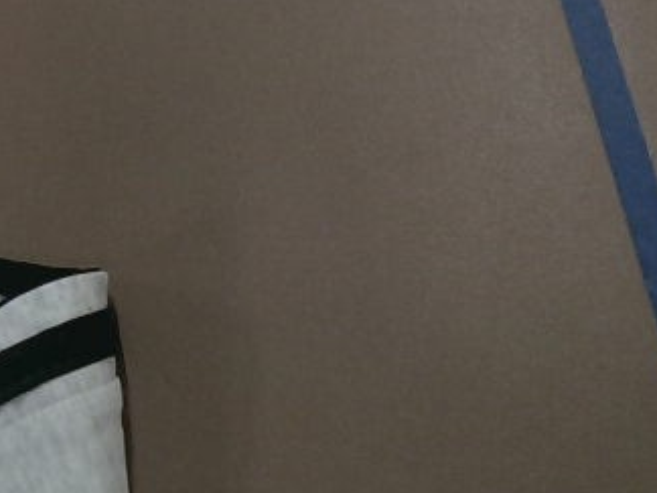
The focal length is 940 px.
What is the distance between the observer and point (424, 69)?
0.27 meters

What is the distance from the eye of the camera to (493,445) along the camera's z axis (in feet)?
0.74

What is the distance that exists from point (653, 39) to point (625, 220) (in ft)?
0.17

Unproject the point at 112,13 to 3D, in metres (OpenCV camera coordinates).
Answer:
(-0.067, -0.072, 0.291)

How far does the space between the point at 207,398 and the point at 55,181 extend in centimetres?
8.2

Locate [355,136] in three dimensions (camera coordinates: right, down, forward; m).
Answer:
(0.007, -0.030, 0.261)

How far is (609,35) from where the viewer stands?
259 millimetres

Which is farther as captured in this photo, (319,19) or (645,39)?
(319,19)

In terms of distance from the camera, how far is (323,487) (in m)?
0.23

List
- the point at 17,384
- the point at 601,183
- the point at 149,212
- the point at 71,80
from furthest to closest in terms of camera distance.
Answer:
the point at 71,80
the point at 149,212
the point at 601,183
the point at 17,384

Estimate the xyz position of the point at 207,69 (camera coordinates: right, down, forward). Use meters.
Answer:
(-0.036, -0.052, 0.278)

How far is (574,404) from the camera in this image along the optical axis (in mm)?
226

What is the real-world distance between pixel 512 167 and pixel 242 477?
0.11m

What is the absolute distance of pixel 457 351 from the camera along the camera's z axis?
23.6 cm

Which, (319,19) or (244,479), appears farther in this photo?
(319,19)

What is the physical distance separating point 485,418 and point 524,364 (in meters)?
0.02

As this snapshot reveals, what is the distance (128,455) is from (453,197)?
4.29 inches

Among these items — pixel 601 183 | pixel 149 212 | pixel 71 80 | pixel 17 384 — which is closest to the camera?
pixel 17 384

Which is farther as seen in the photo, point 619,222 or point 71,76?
point 71,76

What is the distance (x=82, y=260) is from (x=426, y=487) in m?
0.12

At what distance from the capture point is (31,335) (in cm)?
22.3

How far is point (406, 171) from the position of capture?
255mm

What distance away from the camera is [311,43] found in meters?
0.27
